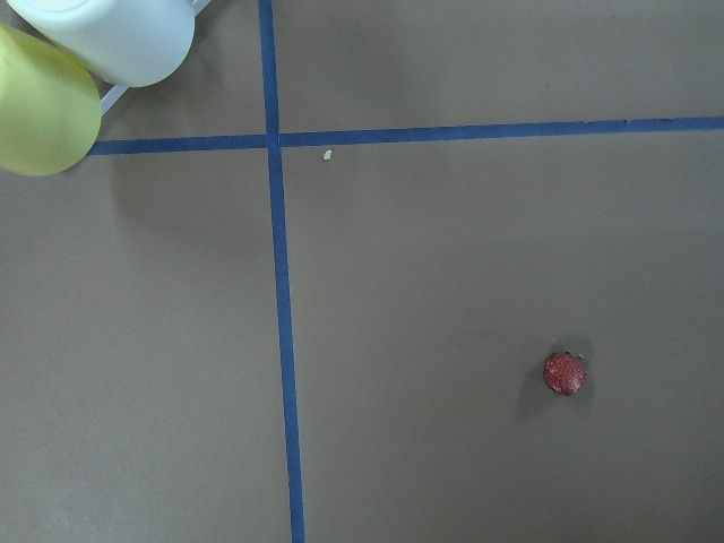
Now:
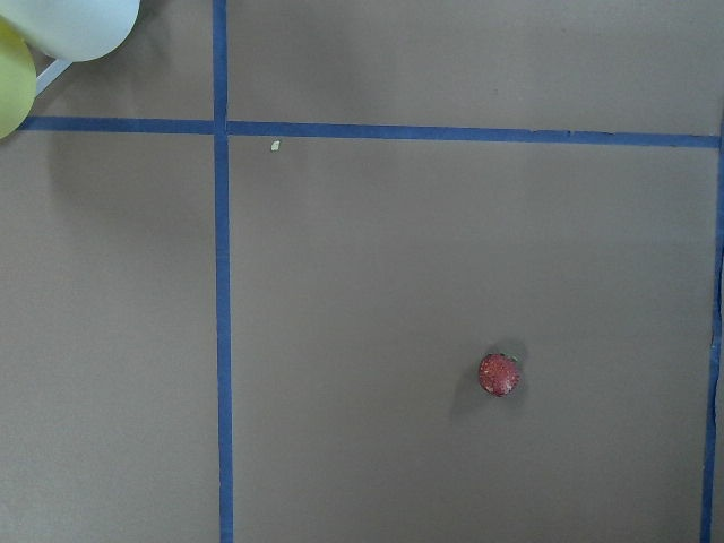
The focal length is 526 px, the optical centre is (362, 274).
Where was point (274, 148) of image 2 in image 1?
[326, 157]
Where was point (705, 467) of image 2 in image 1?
out of view
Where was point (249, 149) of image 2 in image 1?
[302, 160]
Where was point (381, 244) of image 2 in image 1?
[438, 247]
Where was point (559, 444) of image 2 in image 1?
[631, 442]
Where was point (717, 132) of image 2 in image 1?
out of view
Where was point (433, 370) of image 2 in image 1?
[497, 371]
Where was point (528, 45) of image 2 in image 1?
[579, 35]
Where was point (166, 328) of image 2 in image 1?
[231, 340]
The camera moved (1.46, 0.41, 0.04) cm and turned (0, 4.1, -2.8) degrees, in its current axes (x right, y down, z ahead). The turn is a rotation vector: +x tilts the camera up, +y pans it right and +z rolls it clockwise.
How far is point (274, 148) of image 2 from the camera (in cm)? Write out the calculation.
Same point in image 1: (326, 157)
Lens distortion: small
With the camera's turn undone = (326, 157) rotated by (0, -4.1, 2.8) degrees = (294, 154)
Parallax in x = 294 - 274 = 20 px
Pixels from centre = 294 - 362 = -68 px
Depth = (focal length × move right - pixels from centre × move ahead) / parallax = (526 × 1.46 - (-68) × 0.04) / 20 = (767.96 - (-2.72)) / 20 = 770.68 / 20 = 38.5 cm
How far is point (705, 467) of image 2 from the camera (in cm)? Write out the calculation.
Same point in image 1: out of view, so can't triangulate
Depth ≈ 44.1 cm
